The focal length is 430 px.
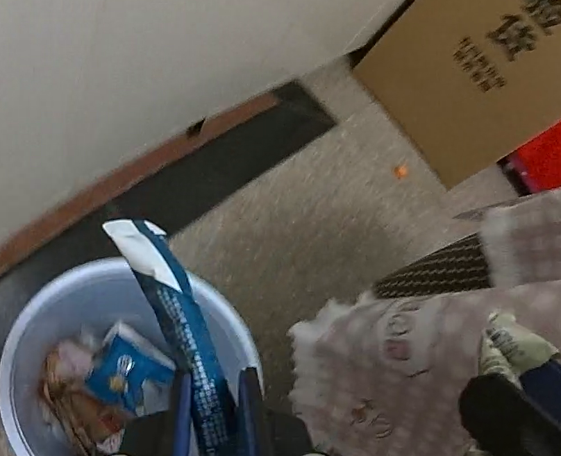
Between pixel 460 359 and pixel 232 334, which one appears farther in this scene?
pixel 232 334

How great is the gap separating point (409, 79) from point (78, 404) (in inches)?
41.34

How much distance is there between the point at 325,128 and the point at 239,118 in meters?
0.222

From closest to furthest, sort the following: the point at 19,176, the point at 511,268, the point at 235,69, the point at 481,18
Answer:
the point at 511,268, the point at 19,176, the point at 235,69, the point at 481,18

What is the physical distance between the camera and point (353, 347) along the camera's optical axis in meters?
0.328

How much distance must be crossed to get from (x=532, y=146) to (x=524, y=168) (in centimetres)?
9.0

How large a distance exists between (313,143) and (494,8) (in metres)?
0.563

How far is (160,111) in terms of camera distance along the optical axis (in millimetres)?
588

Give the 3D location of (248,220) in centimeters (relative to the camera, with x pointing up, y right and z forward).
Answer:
(1.4, -5.9, 78.2)

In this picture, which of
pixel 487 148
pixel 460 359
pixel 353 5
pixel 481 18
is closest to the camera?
pixel 460 359

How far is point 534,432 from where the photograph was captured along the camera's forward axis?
80 millimetres

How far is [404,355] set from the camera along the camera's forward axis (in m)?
0.288

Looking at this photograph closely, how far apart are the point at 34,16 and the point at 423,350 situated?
0.370 meters

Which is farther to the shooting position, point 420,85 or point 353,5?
point 420,85

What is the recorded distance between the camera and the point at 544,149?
120.7cm

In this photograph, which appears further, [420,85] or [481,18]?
[420,85]

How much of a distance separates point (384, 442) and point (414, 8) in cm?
97.3

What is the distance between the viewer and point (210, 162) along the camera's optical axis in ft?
2.633

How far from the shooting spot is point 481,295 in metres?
0.262

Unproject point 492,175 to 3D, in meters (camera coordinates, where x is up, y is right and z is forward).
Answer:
(0.196, 0.738, 1.344)

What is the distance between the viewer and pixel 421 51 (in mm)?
994

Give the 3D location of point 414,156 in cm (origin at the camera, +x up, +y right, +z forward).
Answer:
(20.0, 37.1, 113.0)

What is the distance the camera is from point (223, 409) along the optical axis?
11.3 cm
